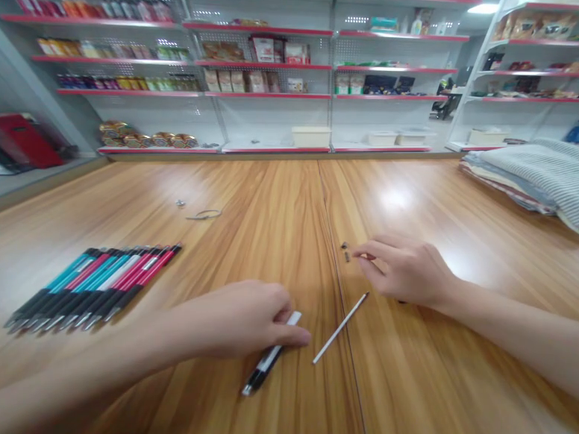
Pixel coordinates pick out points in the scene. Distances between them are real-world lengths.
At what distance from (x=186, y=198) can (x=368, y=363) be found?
1.597 ft

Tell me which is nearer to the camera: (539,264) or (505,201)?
(539,264)

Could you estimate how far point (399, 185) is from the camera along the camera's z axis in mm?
527

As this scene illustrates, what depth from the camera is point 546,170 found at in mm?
368

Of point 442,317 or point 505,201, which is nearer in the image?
point 442,317

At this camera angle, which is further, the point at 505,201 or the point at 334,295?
the point at 505,201

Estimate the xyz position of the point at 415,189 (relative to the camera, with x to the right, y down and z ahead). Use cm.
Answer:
(29.9, -8.5, 50.1)

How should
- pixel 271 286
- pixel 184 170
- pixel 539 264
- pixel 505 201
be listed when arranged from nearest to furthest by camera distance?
pixel 271 286, pixel 539 264, pixel 505 201, pixel 184 170

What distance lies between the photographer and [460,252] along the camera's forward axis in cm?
31.0

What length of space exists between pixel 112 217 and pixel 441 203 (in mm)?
629

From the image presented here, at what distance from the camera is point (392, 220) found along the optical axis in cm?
40.0

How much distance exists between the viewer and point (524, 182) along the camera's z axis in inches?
15.38

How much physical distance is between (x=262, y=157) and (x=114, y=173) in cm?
38.6

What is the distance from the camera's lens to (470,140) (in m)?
2.51

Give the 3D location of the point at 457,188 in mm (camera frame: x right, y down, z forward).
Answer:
(409, -92, 494)

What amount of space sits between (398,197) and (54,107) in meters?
3.38

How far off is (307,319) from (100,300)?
0.23 meters

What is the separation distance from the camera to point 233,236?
40.2 cm

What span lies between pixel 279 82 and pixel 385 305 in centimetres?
266.2

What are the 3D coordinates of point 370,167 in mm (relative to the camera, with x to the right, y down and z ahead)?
(237, -191, 636)

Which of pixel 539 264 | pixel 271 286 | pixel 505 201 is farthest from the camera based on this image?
pixel 505 201

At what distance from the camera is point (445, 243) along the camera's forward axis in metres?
0.33

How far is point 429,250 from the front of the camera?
22.5cm
